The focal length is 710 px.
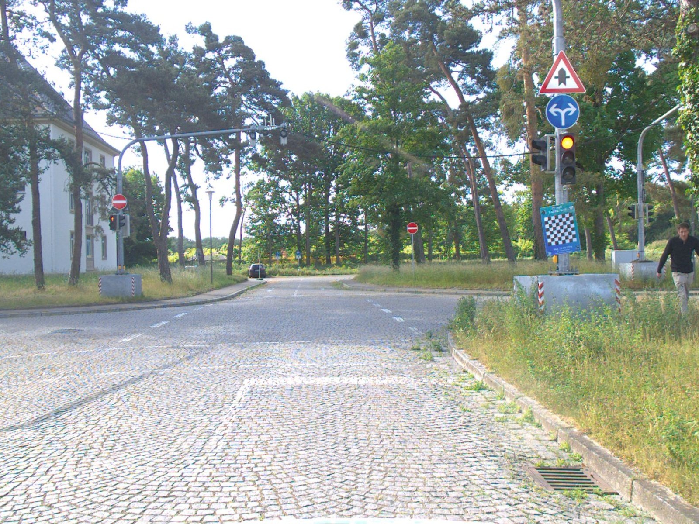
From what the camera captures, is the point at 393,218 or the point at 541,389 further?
the point at 393,218

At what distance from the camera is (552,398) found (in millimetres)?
7300

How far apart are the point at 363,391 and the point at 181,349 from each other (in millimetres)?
5467

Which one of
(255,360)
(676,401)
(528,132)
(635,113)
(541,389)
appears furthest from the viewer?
(635,113)

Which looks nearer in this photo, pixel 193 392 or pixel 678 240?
pixel 193 392

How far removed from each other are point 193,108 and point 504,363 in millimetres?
27706

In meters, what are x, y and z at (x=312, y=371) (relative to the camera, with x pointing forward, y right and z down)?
(9.72, -0.51, 1.44)

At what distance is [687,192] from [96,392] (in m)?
11.1

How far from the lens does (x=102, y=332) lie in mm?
16636

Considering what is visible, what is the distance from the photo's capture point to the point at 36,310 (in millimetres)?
24950

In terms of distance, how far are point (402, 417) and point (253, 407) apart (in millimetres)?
1691

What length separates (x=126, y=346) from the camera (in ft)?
45.0

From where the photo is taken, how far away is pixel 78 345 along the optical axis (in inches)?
561

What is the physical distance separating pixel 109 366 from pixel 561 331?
6883mm

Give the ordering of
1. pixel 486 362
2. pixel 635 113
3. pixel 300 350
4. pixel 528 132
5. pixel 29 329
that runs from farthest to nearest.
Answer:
pixel 635 113 > pixel 528 132 > pixel 29 329 > pixel 300 350 > pixel 486 362

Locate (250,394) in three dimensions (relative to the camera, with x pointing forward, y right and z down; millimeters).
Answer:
(8133, -1149, 1464)

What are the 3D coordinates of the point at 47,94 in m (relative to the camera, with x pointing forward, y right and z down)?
(28.94, -12.55, -6.64)

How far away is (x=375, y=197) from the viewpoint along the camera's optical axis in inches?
1630

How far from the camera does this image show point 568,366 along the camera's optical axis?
26.5ft

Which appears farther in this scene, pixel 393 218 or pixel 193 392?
pixel 393 218

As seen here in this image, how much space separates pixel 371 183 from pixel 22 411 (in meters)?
35.3

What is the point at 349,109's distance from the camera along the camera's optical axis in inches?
1676

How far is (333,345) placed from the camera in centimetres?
1287
